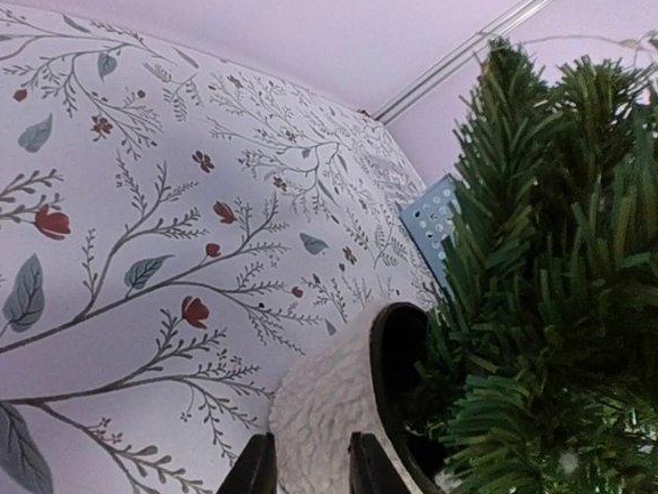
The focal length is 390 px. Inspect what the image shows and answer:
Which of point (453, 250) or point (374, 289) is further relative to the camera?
point (374, 289)

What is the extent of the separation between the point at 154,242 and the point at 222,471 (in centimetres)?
10.6

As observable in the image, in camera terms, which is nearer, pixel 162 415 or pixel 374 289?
pixel 162 415

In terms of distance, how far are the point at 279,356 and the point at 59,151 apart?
14.9 centimetres

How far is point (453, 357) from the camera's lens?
0.442 feet

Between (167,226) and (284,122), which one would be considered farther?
(284,122)

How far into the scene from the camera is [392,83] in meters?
0.715

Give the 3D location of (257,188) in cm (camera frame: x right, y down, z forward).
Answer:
(-5.0, -4.0, 26.5)

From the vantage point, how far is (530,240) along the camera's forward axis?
11.2 cm

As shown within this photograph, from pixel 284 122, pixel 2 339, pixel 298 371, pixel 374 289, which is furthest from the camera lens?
pixel 284 122

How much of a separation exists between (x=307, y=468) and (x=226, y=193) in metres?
0.164

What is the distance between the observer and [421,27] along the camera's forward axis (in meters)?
0.560

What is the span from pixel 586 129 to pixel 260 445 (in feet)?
0.450

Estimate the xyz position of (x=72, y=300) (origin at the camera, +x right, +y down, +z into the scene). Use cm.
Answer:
(-9.4, 2.0, 12.1)

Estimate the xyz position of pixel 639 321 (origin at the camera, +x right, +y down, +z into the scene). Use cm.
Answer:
(8.9, 2.1, 8.5)

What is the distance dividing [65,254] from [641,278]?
0.195 metres

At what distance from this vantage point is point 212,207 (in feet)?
0.710

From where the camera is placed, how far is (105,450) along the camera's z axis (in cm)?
10.1

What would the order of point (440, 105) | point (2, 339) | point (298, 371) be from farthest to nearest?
point (440, 105) > point (298, 371) > point (2, 339)

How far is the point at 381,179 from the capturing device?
1.717ft

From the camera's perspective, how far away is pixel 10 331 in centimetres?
9.6

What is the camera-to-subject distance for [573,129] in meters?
0.109

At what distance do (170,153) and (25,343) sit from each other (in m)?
0.143
